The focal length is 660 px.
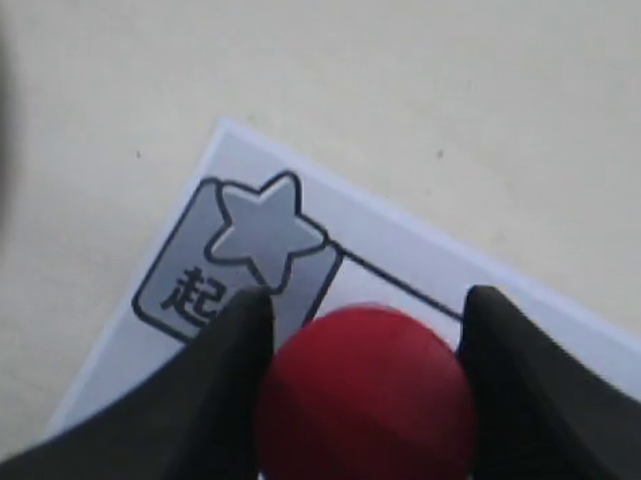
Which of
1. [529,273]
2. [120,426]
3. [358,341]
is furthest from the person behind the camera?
[529,273]

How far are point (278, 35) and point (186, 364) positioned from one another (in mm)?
159

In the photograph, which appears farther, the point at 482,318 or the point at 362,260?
the point at 362,260

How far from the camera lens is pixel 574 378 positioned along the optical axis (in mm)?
85

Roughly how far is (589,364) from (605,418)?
0.148 meters

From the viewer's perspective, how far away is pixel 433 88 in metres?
0.220

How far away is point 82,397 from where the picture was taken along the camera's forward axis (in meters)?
0.219

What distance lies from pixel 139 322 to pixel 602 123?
16.5 centimetres

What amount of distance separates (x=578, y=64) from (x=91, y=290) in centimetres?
17.8

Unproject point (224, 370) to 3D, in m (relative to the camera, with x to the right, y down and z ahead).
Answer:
(-0.012, 0.017, 0.089)

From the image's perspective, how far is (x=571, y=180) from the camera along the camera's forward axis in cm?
21.6

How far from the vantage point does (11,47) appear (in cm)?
22.9

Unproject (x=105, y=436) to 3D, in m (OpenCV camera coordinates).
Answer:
(-0.022, 0.020, 0.073)

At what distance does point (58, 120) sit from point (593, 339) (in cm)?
18.9

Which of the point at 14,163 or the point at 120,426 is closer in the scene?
the point at 120,426

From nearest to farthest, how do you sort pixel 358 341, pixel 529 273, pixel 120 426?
pixel 120 426
pixel 358 341
pixel 529 273

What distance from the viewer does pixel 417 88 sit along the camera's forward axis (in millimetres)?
220

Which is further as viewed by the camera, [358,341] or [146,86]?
[146,86]

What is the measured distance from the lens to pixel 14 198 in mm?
225

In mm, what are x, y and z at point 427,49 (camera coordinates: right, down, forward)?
(36, -65, 221)

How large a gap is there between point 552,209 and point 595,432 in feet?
0.507

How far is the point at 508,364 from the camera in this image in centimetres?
9.1

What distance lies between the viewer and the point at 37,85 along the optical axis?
22.7cm
